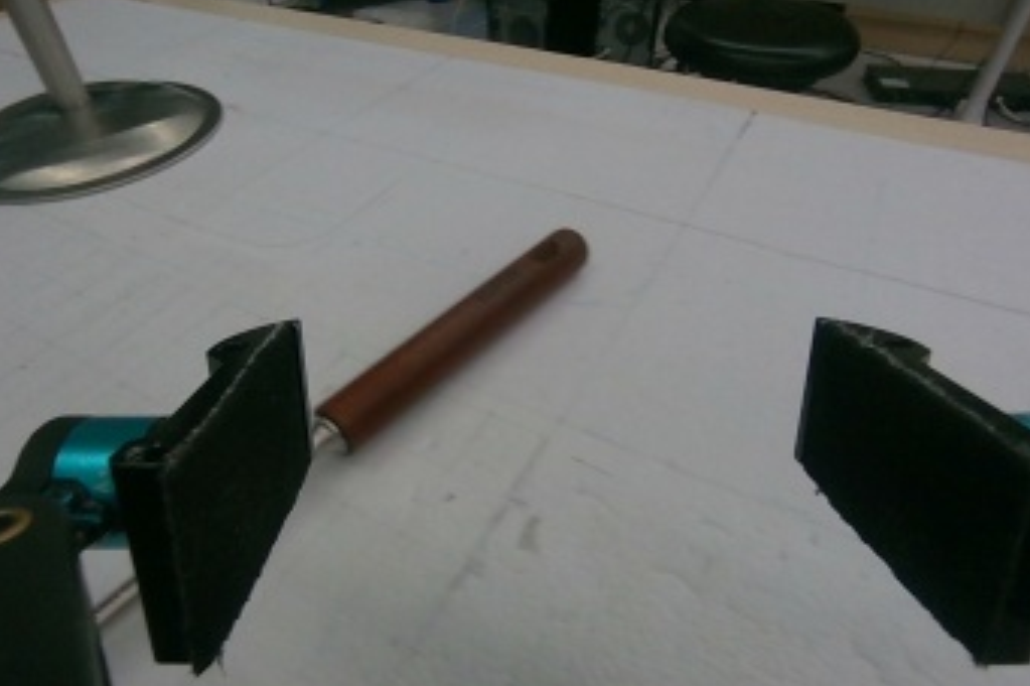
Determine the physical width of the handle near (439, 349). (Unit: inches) 0.6
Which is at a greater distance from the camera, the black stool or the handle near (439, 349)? black stool
